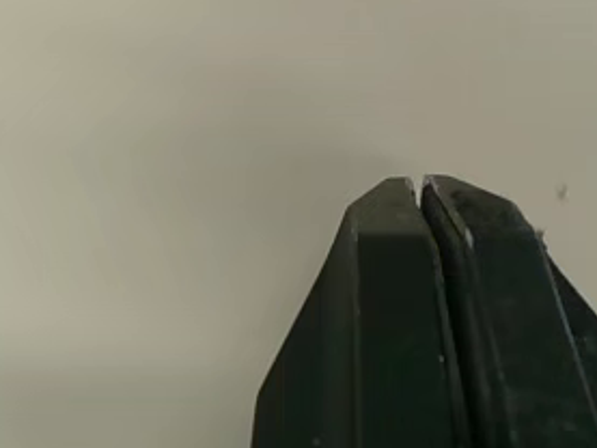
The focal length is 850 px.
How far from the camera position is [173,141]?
112 millimetres

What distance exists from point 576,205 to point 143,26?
6.7 centimetres

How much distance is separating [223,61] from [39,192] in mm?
29

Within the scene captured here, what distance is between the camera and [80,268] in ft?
0.357

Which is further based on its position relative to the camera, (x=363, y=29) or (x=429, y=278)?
(x=363, y=29)

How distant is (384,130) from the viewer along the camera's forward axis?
11.7 centimetres

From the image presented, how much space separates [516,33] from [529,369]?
7.3cm

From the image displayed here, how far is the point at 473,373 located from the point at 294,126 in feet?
0.192

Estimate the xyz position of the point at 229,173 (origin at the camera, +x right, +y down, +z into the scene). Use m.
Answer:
(-0.009, -0.007, 0.113)

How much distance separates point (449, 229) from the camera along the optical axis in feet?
0.251

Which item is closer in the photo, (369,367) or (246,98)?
(369,367)

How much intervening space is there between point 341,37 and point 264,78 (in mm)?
13

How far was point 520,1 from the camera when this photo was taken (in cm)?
12.4

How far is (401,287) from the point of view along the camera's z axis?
70mm

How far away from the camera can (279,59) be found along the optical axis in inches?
4.56

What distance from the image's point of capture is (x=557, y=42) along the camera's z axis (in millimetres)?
126

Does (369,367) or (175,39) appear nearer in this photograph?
(369,367)

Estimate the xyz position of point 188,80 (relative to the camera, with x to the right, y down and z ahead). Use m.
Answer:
(-0.015, -0.019, 0.113)

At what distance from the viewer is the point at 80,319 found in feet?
0.354

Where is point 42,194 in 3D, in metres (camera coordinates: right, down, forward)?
(-0.032, -0.004, 0.109)
